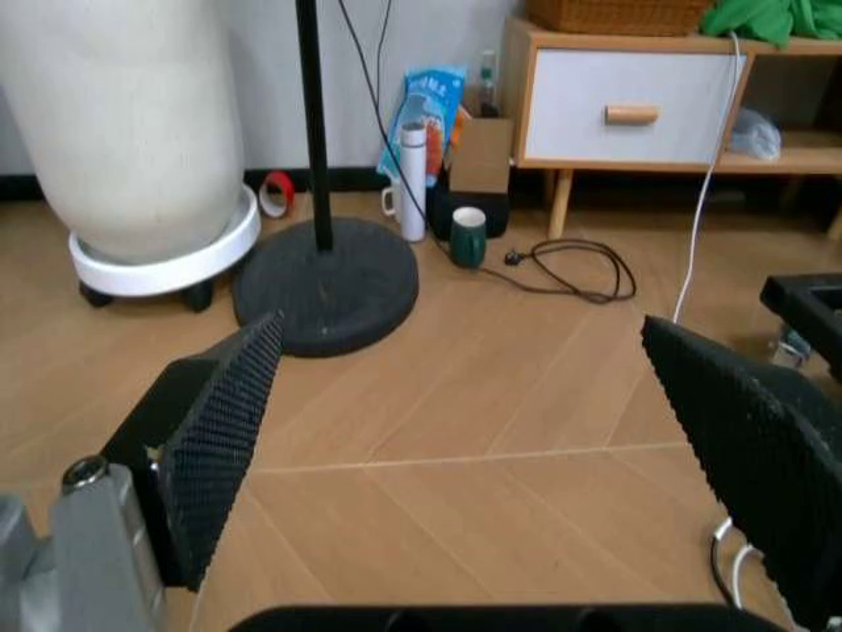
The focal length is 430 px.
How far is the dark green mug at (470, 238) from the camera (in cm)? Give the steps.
Actual size ≈ 8.6 cm
Edges: (450, 238), (486, 238)
Size in the image = 486 − 450 = 36 px
Distance from the camera = focal length × actual size ÷ size in the image = 430 × 8.6 ÷ 36 = 102.7 cm
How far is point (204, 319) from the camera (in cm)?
92.3
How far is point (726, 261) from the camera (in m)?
1.109
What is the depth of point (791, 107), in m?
1.283
